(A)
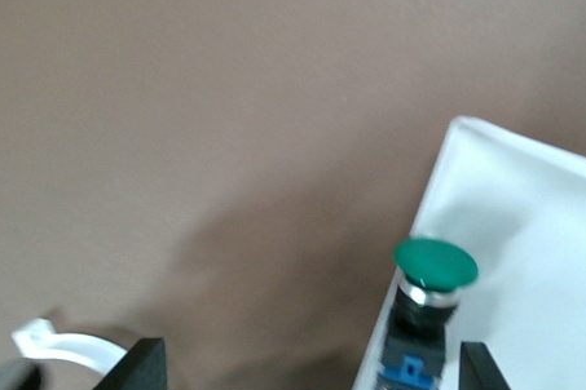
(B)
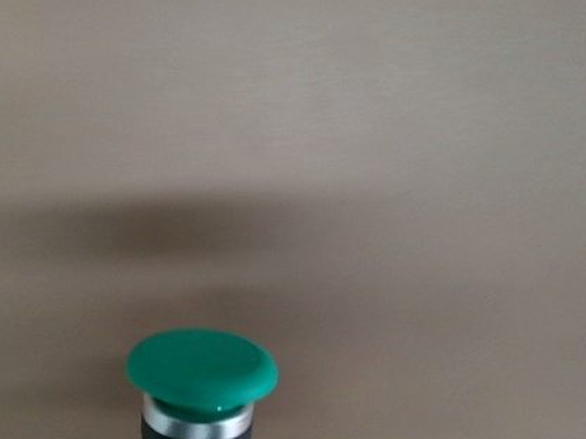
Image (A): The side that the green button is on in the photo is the right.
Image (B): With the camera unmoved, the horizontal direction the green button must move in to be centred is right.
